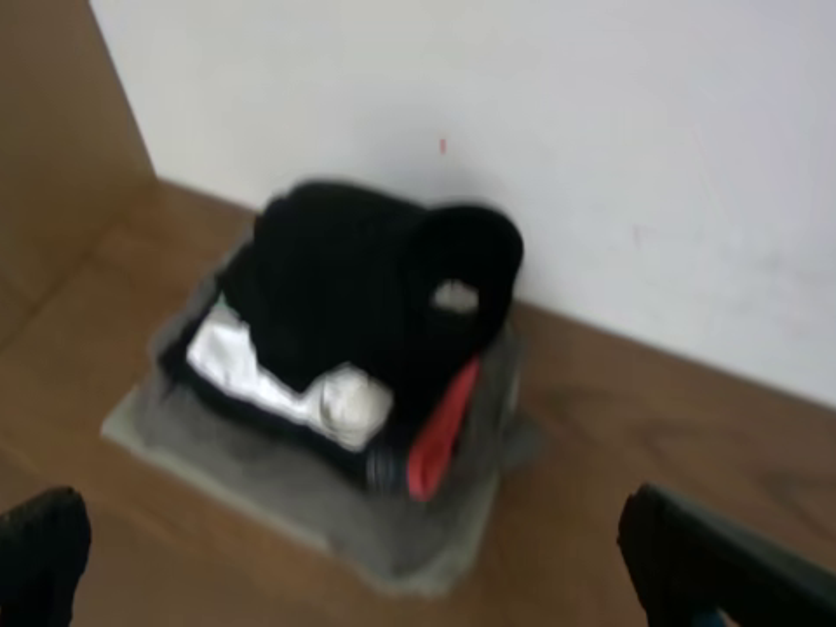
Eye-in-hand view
Is the folded grey-olive garment at pixel (317, 505) on the left or right of the gripper as seen in the photo?
[1] left [2] right
Answer: [1] left
Sideways adjustment for the white garment at pixel (225, 352)?
[1] right 4.3 inches [2] left 4.3 inches
Answer: [2] left 4.3 inches
How far sideways must you move the gripper to be aligned with the black T-shirt at pixel (371, 286) in inches?
Answer: Right 0.4 inches.
